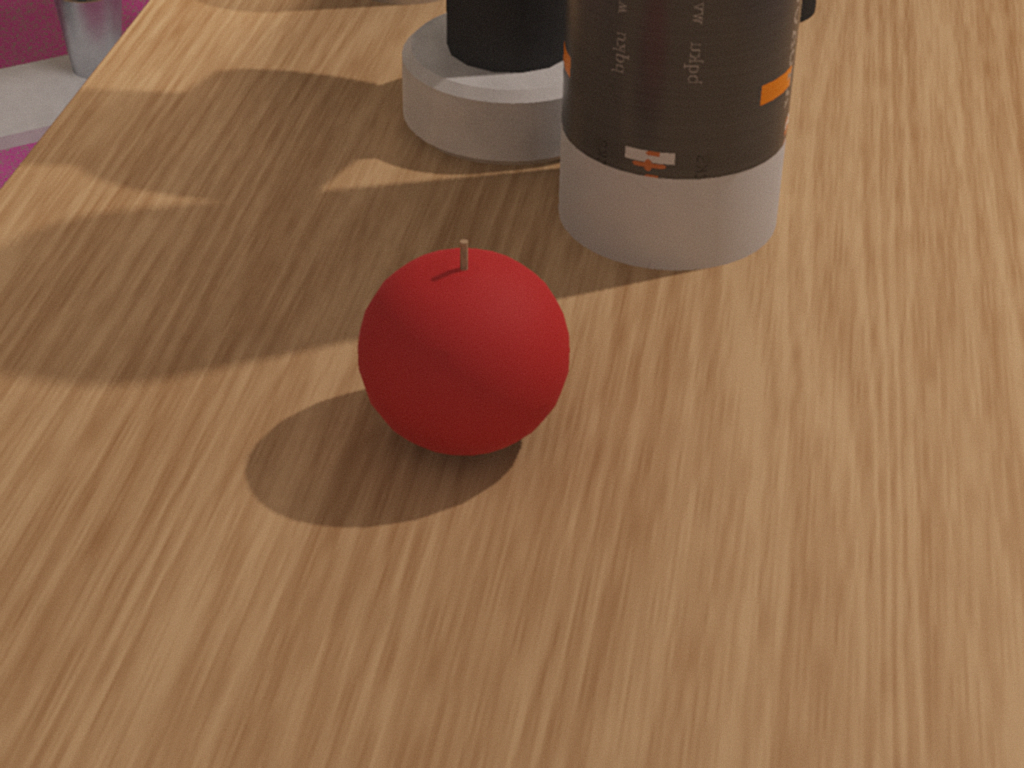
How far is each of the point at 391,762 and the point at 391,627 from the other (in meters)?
0.054

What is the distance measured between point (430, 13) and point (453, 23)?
0.131 metres

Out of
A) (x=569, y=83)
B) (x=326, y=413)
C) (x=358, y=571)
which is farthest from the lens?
(x=569, y=83)

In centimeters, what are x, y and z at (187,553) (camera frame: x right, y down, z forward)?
(-10.1, 5.3, 57.8)

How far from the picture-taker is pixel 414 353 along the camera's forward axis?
1.908 feet

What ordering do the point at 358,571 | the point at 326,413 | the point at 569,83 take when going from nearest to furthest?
the point at 358,571
the point at 326,413
the point at 569,83

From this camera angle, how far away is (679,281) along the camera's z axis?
710mm

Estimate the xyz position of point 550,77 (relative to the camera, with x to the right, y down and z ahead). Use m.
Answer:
(0.016, -0.127, 0.771)

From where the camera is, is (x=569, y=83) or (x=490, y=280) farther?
(x=569, y=83)

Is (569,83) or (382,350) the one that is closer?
(382,350)

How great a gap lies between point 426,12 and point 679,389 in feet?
1.070

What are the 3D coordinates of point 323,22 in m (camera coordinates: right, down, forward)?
(-0.091, -0.174, 0.892)

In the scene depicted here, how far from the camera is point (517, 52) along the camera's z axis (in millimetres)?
768

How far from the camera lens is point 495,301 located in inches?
23.02

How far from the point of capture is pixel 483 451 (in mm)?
603

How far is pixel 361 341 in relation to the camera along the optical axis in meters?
0.602

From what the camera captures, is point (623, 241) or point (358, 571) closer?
point (358, 571)

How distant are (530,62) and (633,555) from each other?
270 millimetres

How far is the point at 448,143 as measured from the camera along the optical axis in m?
0.780

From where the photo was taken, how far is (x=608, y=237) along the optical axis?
0.717 metres

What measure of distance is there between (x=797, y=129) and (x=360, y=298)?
0.229 m

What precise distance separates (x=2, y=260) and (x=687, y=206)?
10.36 inches

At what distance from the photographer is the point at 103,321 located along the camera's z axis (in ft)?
2.236
